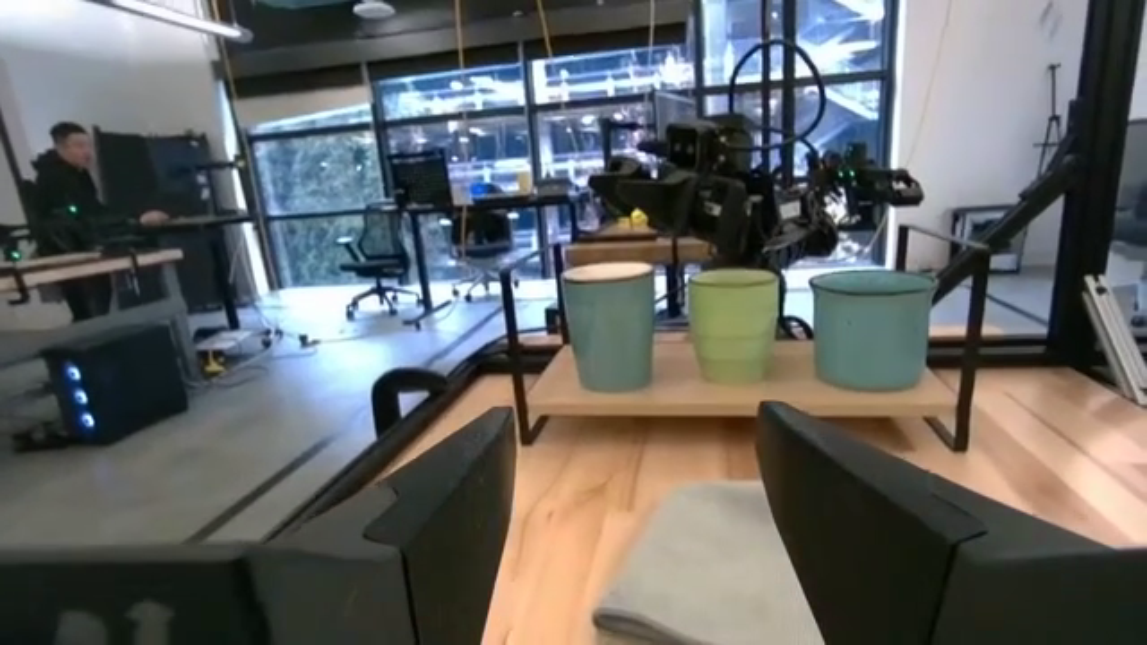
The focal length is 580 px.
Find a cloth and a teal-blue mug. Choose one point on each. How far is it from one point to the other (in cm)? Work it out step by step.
Cloth: at (707, 588), depth ~ 34.8 cm
Teal-blue mug: at (606, 287), depth ~ 55.3 cm
Difference in the image plane ~ 20.2 cm
Depth difference = 55.3 - 34.8 = 20.5 cm
Total distance = sqrt(difference in the image plane**2 + depth difference**2) = sqrt(20.2**2 + 20.5**2) = 28.8 cm
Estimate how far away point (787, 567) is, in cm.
35.9
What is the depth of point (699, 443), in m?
0.563
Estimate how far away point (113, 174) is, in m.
3.501
